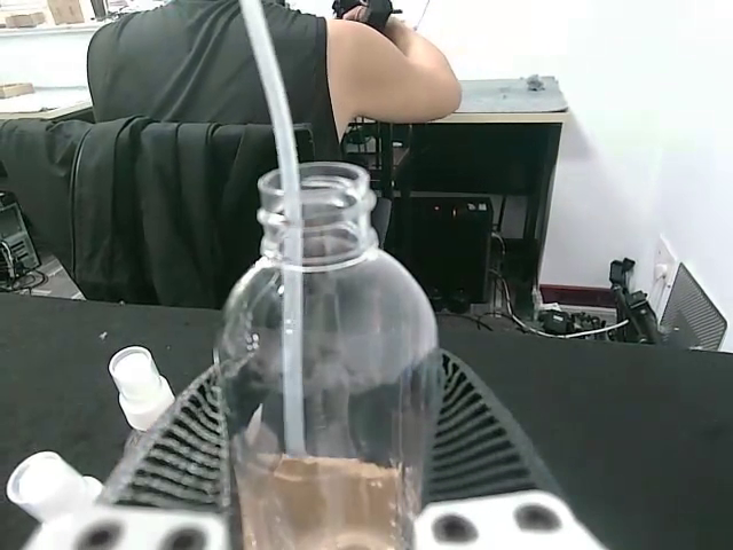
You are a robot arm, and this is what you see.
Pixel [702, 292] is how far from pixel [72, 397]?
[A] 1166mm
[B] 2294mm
A

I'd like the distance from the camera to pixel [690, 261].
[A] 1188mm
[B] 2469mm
A

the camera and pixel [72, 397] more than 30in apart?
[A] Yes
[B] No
B

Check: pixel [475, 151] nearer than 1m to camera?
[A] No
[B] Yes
A

